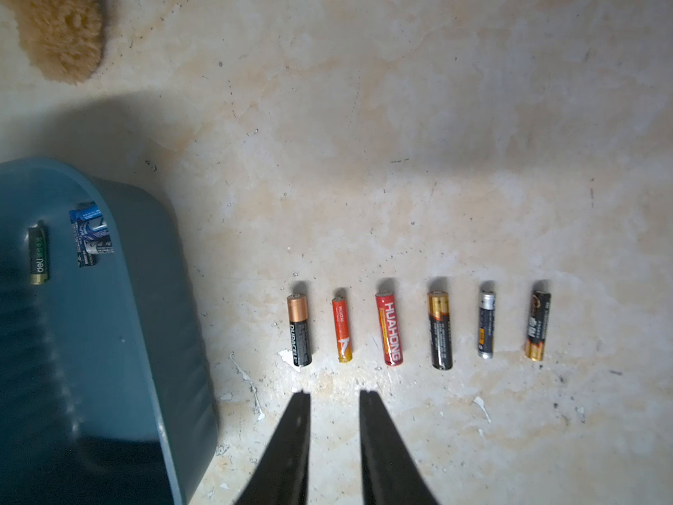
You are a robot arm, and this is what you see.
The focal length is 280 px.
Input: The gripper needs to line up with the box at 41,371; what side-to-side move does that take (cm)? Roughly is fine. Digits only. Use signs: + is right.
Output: -24
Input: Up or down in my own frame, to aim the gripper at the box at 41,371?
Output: down
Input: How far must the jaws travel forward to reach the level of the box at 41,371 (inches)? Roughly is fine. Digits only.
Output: 4
